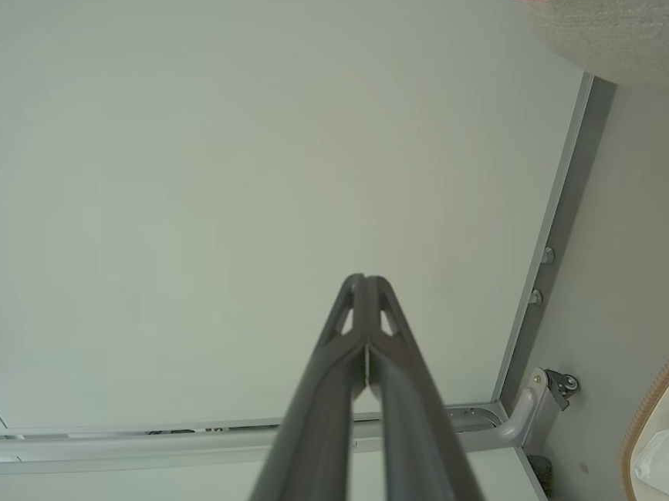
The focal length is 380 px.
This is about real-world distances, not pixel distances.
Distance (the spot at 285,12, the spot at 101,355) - 728 millimetres
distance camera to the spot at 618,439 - 597 millimetres
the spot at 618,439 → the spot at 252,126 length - 795 millimetres
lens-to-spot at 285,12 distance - 527 millimetres
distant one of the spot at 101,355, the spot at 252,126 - the spot at 101,355
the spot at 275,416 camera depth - 899 millimetres
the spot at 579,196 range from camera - 692 millimetres
